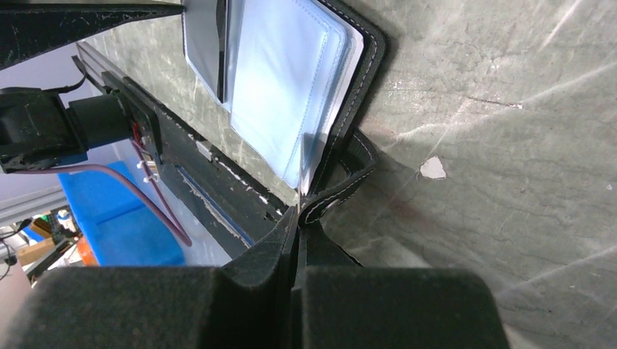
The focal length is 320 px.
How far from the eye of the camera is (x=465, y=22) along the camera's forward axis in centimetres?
8.9

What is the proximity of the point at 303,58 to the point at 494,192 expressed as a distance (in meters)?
0.09

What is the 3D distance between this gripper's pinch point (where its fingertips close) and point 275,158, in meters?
0.04

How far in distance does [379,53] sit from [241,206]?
0.19m

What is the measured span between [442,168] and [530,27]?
4.9 centimetres

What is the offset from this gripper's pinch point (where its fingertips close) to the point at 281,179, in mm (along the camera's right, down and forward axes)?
(-15, -14, 51)

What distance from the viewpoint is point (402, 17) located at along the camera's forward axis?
103mm

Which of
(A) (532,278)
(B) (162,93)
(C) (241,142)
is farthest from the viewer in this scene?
(B) (162,93)

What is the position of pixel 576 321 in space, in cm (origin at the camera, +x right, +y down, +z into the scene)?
(8.0, 4.5, 9.6)

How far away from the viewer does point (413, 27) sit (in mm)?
101

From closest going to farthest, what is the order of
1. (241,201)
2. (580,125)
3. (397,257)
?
(580,125)
(397,257)
(241,201)

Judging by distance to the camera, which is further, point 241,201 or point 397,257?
point 241,201

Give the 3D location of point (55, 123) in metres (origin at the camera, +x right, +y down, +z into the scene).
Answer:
(-0.293, -0.056, 0.354)

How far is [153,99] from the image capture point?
0.36 meters

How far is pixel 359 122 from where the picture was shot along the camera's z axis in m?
0.13

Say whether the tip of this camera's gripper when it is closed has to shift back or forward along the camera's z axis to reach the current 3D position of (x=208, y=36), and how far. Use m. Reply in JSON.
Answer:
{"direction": "forward", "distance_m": 0.034}

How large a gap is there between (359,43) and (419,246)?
8.4 centimetres

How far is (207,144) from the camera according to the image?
0.929ft

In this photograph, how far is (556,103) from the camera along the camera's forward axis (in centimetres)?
8.0

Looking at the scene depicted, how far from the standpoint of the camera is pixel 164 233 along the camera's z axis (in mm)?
550

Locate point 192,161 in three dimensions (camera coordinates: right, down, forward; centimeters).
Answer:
(-12.5, -1.2, 32.2)

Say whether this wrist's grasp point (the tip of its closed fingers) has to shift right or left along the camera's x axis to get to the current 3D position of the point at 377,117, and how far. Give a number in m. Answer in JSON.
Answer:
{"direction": "right", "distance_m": 0.031}

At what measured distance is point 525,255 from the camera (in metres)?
0.10

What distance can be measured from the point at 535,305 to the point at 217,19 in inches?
7.50

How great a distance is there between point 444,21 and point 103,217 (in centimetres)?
62.7

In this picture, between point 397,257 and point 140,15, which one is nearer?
point 397,257

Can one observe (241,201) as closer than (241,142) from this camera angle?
No
